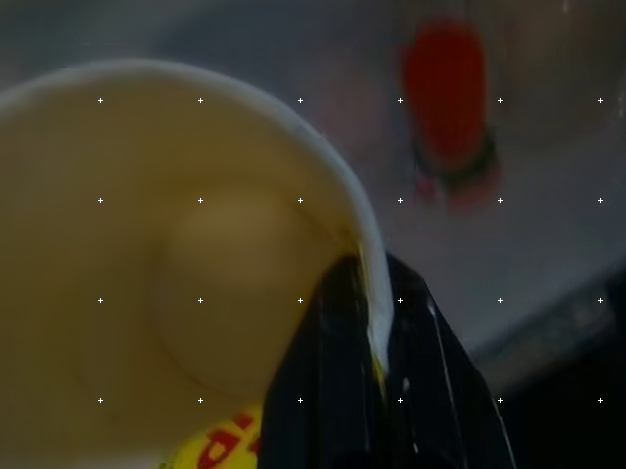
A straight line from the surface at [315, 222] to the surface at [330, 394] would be 0.07m long.
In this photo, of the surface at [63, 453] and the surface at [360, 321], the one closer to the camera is the surface at [360, 321].
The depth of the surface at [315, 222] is 0.14m.
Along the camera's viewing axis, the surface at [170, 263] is 0.15m out.
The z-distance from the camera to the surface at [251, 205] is 0.15m.
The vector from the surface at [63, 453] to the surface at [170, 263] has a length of 0.05m.
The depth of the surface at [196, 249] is 0.15m.
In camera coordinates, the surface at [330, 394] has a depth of 0.07m.
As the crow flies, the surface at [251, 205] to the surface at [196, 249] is 0.02m.
